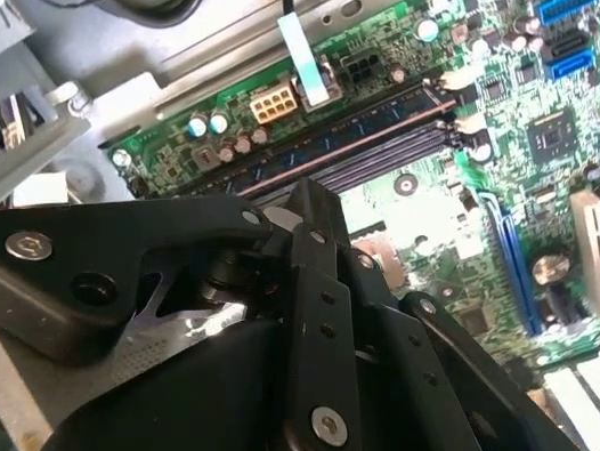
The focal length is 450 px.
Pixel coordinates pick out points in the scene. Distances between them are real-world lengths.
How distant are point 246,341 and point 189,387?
0.016m

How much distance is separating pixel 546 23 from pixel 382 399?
0.572 feet

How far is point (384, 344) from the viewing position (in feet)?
0.295

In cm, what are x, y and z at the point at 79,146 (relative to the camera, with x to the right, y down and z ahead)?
(-10.9, -3.9, 22.1)

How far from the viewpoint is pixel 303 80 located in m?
0.178

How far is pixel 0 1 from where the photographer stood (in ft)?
0.463

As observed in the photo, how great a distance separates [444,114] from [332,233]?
3.88 inches

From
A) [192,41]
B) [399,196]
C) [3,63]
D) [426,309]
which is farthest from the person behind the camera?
[399,196]

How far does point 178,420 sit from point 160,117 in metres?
0.176

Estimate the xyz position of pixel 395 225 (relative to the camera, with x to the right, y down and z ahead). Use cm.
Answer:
(5.0, 0.0, 23.6)

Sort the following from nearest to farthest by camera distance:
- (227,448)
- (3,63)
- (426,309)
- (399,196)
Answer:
(227,448)
(426,309)
(3,63)
(399,196)

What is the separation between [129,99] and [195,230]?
136mm

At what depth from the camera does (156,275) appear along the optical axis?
0.095 meters

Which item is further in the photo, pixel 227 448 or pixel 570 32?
pixel 570 32

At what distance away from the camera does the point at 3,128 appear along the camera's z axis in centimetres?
18.3

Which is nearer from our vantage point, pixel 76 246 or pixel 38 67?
pixel 76 246

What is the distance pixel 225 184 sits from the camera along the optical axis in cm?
20.0

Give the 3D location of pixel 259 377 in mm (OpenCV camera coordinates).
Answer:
(-7, 25, 75)

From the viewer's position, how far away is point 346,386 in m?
0.071

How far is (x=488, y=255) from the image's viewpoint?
24.7 centimetres

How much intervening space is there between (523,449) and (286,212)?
8.2 cm

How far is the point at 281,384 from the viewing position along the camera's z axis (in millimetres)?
69

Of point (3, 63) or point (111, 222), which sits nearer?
point (111, 222)
